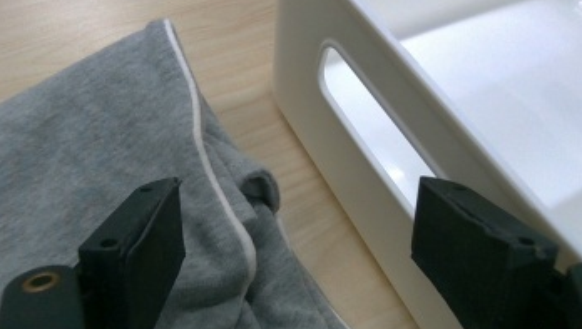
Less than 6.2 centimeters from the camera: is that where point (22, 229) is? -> no
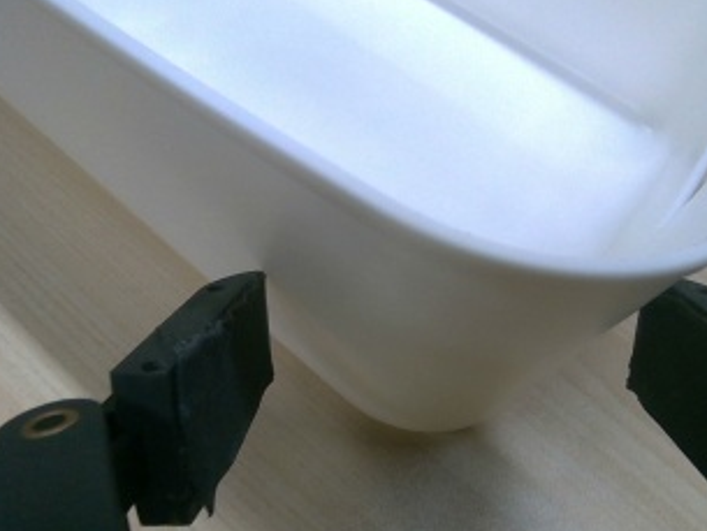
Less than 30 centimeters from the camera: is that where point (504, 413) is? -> yes
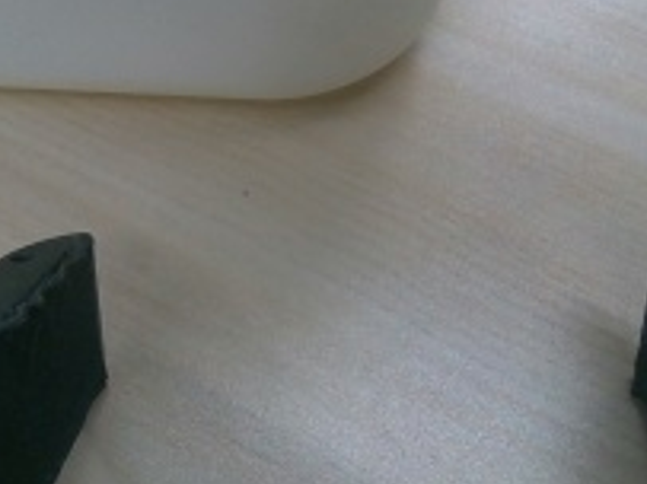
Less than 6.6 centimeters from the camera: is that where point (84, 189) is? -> no
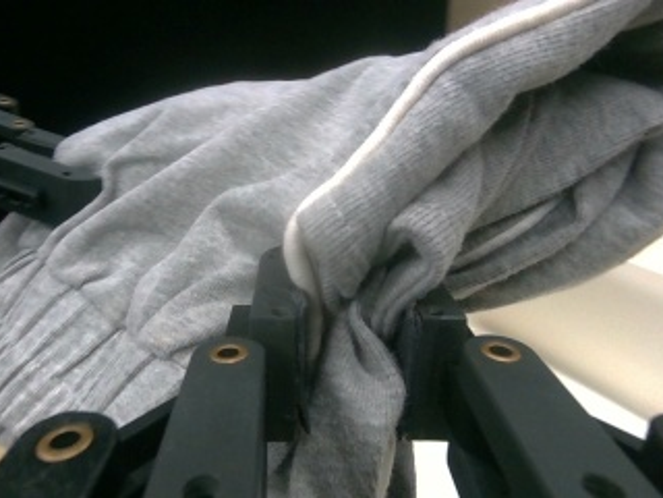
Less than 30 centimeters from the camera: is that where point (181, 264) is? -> yes
